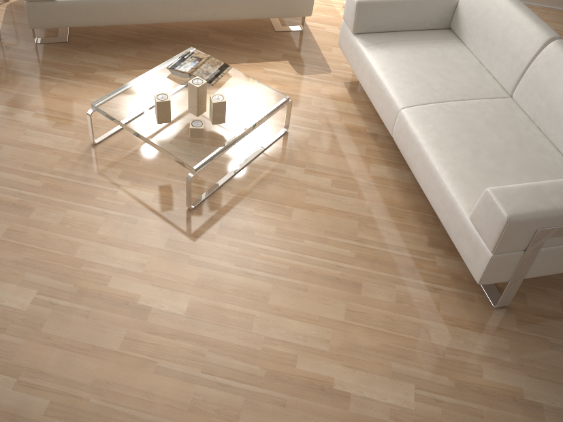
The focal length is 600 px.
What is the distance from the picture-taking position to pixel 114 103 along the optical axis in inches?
114

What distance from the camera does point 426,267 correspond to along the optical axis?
273cm

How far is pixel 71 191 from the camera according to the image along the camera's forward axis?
2817 millimetres

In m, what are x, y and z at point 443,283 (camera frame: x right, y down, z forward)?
(0.69, 0.30, 2.68)

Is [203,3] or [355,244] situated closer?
[355,244]

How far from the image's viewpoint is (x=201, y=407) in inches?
87.5

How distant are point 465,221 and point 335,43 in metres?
1.92

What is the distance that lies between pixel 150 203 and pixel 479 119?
1.61 metres

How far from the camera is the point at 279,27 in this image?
4.00 m

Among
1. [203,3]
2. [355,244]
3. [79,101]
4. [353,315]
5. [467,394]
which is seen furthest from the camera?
[203,3]

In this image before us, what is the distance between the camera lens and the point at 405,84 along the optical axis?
299 cm

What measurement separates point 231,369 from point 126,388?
1.24ft

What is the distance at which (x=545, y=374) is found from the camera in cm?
245

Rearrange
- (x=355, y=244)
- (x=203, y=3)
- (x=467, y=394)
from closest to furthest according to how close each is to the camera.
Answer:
(x=467, y=394) → (x=355, y=244) → (x=203, y=3)

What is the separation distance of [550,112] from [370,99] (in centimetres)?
89

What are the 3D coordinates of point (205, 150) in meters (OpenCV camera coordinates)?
(-0.35, -0.27, 2.73)

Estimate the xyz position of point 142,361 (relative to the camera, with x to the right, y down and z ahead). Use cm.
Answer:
(-51, 54, 231)

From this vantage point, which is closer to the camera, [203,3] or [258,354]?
[258,354]

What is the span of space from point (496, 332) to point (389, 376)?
0.51 metres

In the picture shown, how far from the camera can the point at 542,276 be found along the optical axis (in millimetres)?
2763

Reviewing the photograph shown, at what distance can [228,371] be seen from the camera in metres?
2.32

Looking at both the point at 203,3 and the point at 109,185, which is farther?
the point at 203,3

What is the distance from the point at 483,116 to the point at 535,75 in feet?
1.03
